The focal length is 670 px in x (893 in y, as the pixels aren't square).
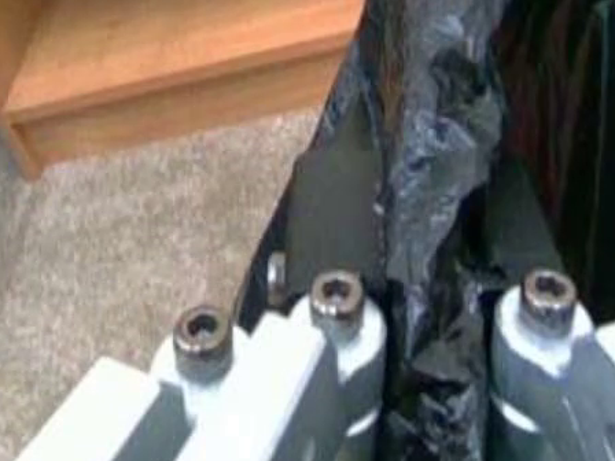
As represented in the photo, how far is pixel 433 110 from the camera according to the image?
100mm

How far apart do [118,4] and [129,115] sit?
10.0 centimetres

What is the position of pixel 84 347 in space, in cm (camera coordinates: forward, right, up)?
(55.1, -17.7, -6.9)

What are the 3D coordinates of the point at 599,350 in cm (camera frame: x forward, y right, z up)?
(7.7, 3.4, -1.0)

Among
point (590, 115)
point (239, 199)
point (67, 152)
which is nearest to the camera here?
point (590, 115)

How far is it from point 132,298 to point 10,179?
20.9cm

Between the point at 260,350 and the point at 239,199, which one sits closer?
the point at 260,350

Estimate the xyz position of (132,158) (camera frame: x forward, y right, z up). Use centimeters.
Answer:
(65.2, -16.8, 5.3)

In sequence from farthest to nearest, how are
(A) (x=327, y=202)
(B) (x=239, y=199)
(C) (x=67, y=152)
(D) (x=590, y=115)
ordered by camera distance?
1. (C) (x=67, y=152)
2. (B) (x=239, y=199)
3. (D) (x=590, y=115)
4. (A) (x=327, y=202)

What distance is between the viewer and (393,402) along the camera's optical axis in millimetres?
92

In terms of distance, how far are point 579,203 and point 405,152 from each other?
13.1cm

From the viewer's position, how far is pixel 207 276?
1.821 feet

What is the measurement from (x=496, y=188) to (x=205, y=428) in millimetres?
56

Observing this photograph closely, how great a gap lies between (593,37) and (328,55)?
0.416m

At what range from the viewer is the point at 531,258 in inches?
3.79

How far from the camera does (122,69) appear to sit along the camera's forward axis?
0.618 m

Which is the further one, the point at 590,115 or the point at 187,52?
the point at 187,52

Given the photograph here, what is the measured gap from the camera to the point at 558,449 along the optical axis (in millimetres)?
87

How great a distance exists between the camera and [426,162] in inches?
3.85

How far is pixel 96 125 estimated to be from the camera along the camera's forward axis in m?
0.644

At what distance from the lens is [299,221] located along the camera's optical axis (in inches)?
4.20

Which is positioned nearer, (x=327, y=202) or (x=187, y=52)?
(x=327, y=202)

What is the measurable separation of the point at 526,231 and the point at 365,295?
0.026 metres
